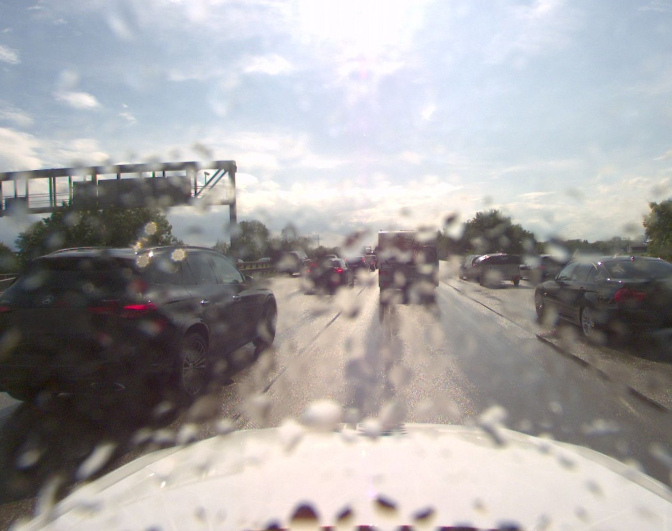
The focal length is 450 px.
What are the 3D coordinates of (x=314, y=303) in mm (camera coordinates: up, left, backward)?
(-1183, 661, -14452)

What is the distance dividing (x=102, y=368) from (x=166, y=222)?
61.4 m

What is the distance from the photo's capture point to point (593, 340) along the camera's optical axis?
23.6 feet

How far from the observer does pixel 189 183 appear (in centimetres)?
3105

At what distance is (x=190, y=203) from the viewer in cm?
3106

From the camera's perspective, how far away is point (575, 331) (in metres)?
8.33

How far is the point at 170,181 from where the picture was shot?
3246 centimetres

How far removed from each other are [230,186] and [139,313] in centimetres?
2792

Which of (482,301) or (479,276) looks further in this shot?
(479,276)

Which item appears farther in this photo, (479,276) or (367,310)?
(479,276)

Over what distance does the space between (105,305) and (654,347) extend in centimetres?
744

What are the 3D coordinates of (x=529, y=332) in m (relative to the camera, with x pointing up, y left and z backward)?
(-1.26, -3.72, -8.53)

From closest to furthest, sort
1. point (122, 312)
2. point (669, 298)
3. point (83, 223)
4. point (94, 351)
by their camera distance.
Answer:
point (94, 351)
point (122, 312)
point (669, 298)
point (83, 223)

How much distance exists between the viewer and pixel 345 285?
60.7 ft

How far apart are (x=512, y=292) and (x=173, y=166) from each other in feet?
78.8

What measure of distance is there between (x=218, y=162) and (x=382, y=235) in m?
18.6

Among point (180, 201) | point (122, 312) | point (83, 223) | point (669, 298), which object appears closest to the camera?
point (122, 312)

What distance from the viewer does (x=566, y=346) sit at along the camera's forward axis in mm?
7065

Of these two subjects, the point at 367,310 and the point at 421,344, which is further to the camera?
the point at 367,310

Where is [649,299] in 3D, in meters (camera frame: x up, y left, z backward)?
(-0.49, -4.57, -6.37)

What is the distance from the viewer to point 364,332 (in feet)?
28.8

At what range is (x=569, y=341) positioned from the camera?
7449 millimetres

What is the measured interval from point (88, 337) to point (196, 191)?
29718 mm
